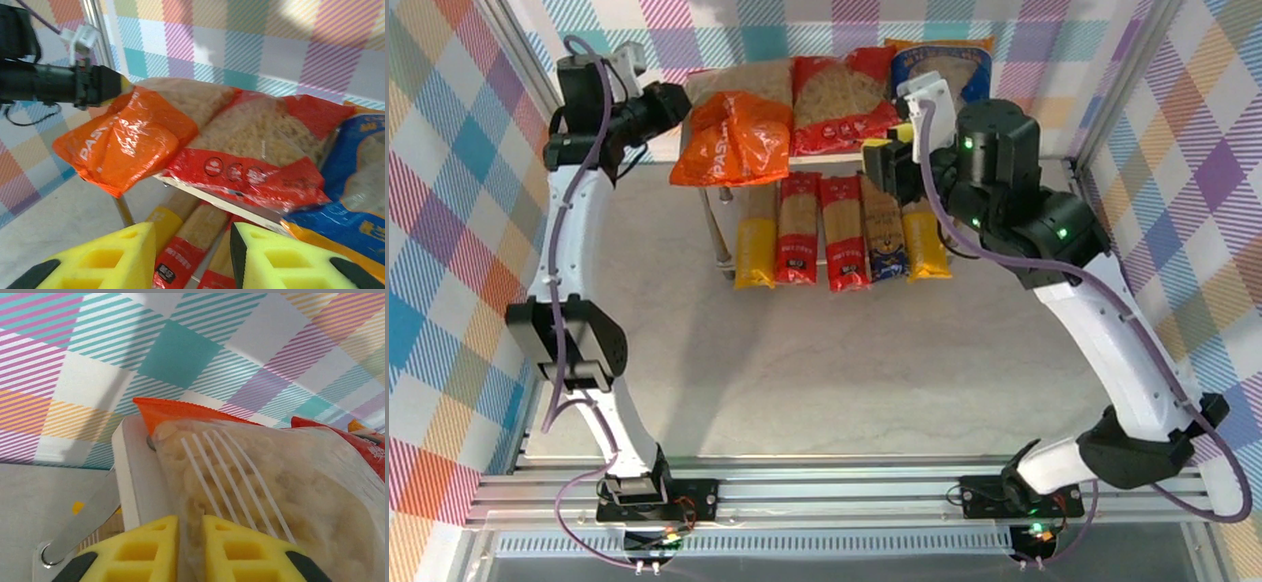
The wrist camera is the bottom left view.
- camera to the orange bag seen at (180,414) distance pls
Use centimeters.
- About 15.3 centimetres.
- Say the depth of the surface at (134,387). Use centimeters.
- About 34.5 centimetres.
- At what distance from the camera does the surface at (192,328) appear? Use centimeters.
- About 28.7 centimetres.
